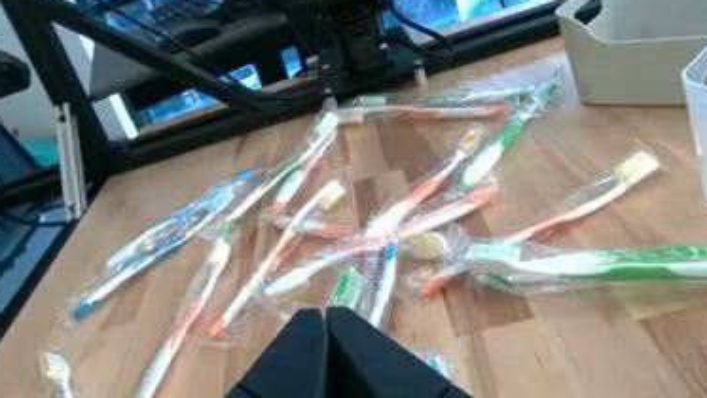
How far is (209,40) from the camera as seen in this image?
3.339 ft

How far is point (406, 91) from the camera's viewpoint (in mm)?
719

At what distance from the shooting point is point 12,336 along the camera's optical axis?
481 millimetres

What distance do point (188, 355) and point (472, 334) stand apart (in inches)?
7.24

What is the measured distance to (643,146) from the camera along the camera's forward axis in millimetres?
474

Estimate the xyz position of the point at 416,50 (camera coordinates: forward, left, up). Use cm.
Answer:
(75.2, -7.1, 17.6)

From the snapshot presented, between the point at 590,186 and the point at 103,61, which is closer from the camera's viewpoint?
the point at 590,186

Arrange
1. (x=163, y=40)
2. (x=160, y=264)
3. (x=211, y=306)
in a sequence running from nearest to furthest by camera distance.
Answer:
(x=211, y=306), (x=160, y=264), (x=163, y=40)

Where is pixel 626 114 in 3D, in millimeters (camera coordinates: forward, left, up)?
(525, -216, 67)

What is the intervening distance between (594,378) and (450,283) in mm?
109

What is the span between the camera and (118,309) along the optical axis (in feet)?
1.55

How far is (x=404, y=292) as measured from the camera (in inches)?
15.53

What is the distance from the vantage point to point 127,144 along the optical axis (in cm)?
80.1

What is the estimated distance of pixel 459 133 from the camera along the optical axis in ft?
1.91

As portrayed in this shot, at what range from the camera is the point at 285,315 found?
404 millimetres

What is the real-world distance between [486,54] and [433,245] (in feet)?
1.31

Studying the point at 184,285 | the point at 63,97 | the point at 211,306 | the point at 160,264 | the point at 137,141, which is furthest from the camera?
the point at 137,141

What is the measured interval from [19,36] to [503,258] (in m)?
0.62

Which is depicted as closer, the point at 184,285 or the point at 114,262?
the point at 184,285

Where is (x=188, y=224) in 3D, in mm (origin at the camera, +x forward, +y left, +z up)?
(557, 154, -24)

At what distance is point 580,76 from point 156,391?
424 millimetres

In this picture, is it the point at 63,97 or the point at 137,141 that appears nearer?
the point at 63,97

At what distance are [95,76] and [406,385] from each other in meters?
0.99
